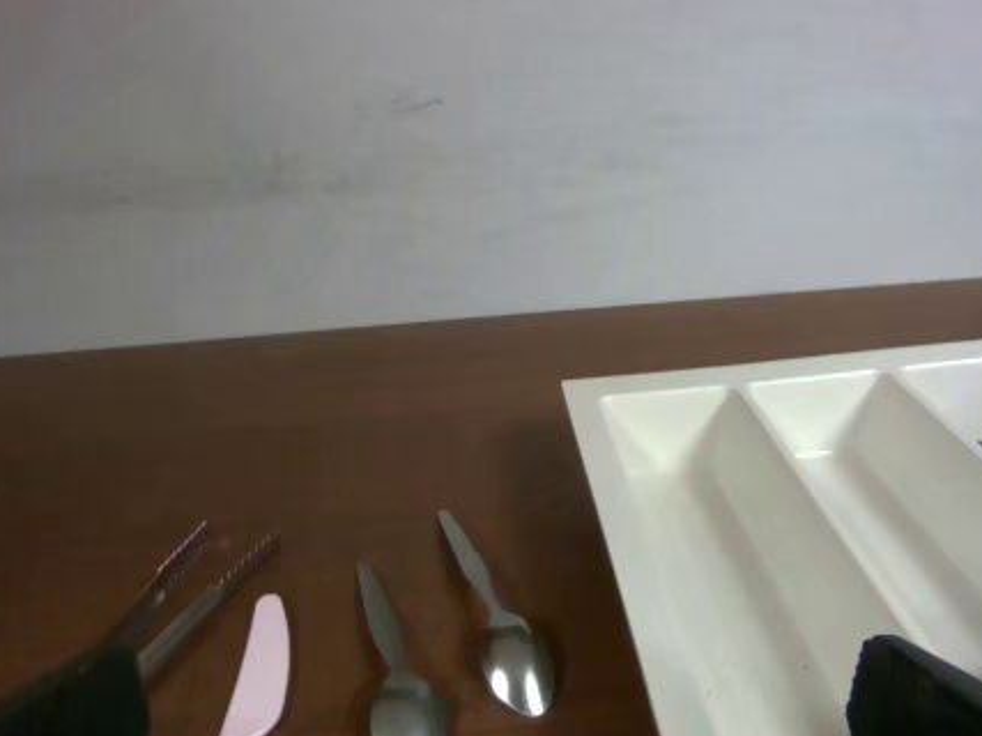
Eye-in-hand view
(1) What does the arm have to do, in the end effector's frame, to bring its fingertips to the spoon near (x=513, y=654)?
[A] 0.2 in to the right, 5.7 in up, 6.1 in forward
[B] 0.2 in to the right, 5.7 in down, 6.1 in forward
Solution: B
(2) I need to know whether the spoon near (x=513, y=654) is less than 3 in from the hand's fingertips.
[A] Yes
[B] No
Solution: B
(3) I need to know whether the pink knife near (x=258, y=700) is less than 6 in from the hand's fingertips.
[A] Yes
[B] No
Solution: B
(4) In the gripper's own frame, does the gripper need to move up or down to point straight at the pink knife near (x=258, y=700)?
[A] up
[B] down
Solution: B
